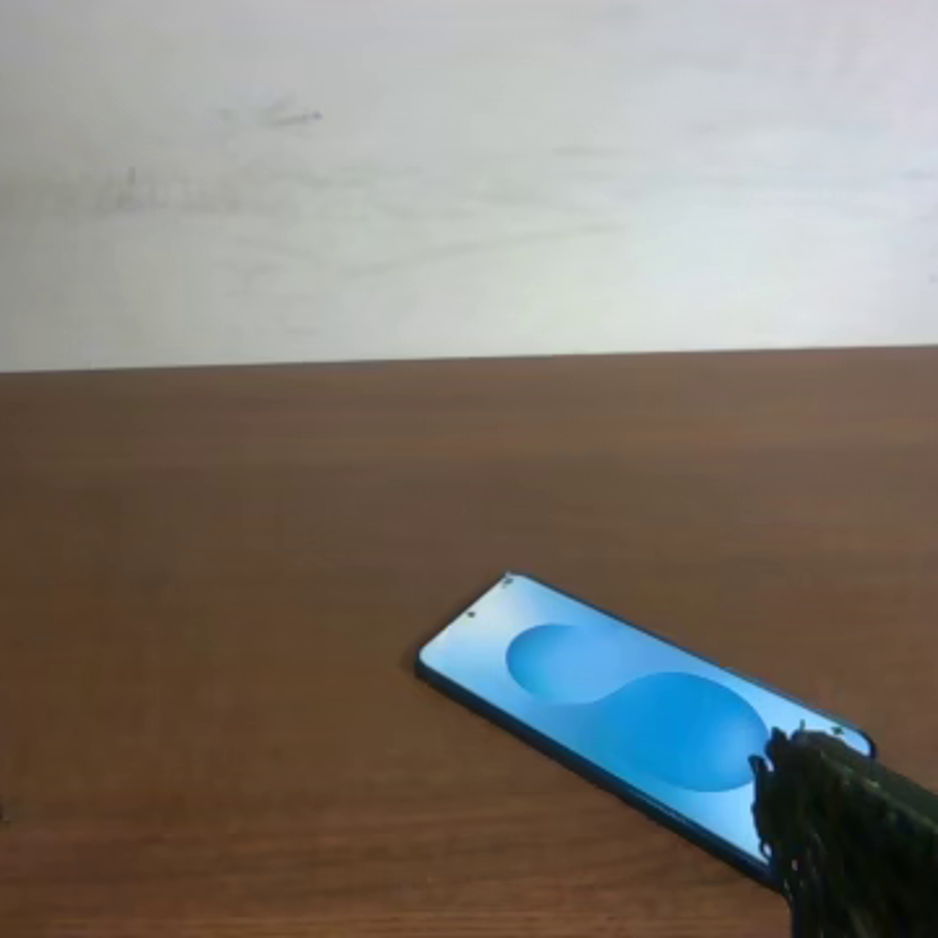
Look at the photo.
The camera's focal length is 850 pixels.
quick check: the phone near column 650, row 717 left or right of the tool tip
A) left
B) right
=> B)
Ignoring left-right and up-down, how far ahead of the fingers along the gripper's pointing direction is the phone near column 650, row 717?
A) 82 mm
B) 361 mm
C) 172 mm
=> C)
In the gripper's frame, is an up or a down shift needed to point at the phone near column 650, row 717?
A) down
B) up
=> A)
